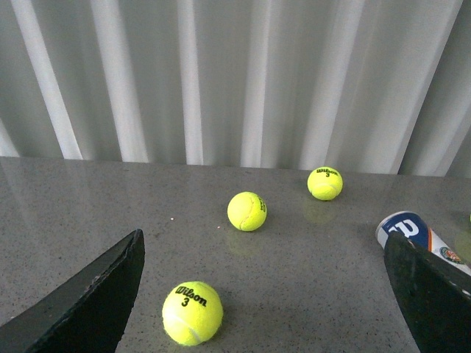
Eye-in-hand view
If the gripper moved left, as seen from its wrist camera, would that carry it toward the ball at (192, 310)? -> Yes
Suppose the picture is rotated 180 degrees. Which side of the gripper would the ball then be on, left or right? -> Right
